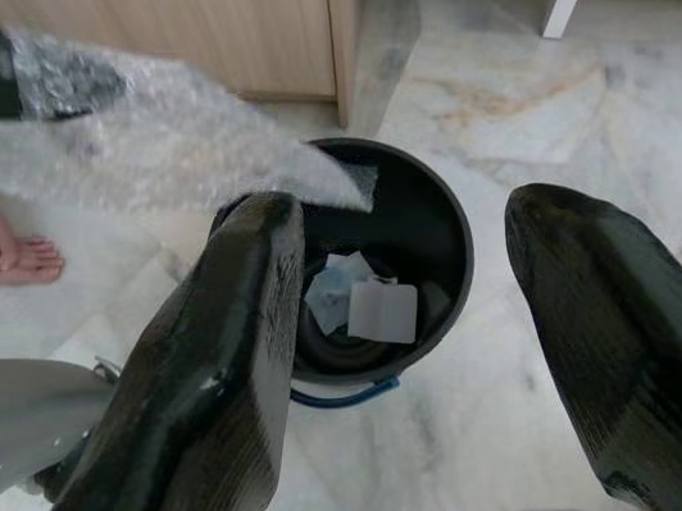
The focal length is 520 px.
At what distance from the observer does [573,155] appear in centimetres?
91.8

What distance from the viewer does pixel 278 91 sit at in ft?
2.941

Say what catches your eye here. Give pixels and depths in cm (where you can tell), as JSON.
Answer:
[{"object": "bin", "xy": [457, 250], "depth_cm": 61.0}, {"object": "wrap", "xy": [142, 135]}]

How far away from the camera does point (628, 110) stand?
0.944 meters

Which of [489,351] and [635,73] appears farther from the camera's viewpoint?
[635,73]

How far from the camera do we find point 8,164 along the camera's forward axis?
0.876ft

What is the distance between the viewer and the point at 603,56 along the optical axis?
991 millimetres

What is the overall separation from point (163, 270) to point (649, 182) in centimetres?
85.8

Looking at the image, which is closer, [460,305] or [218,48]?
[460,305]

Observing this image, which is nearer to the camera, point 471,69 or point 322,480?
point 322,480

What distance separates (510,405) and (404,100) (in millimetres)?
576

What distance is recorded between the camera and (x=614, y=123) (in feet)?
3.071

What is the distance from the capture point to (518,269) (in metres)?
0.098

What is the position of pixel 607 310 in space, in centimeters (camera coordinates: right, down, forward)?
(3.3, 0.7, 6.4)

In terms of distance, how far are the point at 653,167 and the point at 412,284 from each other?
1.642ft

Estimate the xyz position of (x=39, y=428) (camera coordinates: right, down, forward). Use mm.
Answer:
(-185, 105, 328)

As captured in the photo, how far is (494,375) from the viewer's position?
2.597 feet

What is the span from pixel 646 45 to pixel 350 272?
759 millimetres
